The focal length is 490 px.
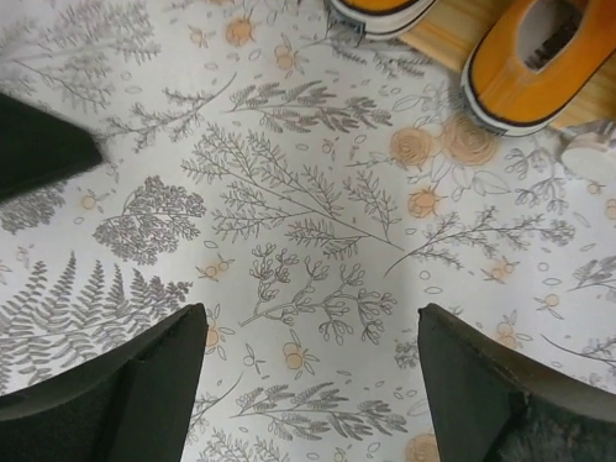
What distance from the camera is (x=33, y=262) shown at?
1.053ft

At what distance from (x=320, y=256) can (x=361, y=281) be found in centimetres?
3.1

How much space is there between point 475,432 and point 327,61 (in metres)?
0.291

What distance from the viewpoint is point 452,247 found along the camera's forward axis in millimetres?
319

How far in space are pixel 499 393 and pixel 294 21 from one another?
0.315 m

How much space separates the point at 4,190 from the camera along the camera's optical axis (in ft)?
0.525

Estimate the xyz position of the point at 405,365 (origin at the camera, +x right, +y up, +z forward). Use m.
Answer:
(0.063, -0.087, 0.309)

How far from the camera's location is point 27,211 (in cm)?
32.6

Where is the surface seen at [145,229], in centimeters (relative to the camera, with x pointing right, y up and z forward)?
(-10.8, 0.1, 32.3)

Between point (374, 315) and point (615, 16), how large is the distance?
221mm

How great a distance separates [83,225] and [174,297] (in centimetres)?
7.9

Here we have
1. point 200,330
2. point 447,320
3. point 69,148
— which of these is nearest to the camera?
point 447,320

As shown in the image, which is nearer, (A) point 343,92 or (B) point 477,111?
(B) point 477,111

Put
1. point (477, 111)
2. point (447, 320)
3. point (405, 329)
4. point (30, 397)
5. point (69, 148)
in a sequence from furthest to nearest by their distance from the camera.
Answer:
1. point (405, 329)
2. point (477, 111)
3. point (69, 148)
4. point (447, 320)
5. point (30, 397)

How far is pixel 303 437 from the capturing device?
0.303 m

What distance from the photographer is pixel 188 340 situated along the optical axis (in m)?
0.128

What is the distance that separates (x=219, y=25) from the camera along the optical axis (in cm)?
34.2

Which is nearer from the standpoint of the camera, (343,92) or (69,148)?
(69,148)

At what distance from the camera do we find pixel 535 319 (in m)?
0.312

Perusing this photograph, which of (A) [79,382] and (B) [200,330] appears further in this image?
(B) [200,330]

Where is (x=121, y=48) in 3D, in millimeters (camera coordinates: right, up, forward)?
(-129, 126, 341)

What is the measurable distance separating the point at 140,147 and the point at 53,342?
0.463 ft

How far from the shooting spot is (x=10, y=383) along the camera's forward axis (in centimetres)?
31.0
